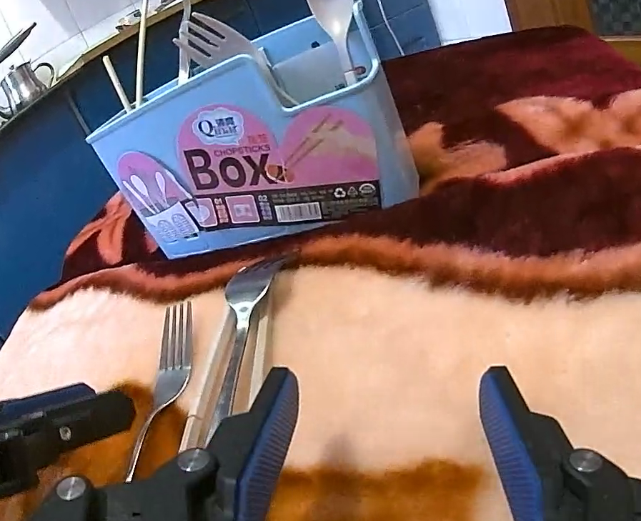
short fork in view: true
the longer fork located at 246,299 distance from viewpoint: 0.198 m
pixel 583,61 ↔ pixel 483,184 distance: 0.202 m
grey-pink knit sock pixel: not in this picture
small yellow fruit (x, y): not in this picture
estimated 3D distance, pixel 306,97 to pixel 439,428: 0.210 m
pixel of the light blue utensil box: 256,170
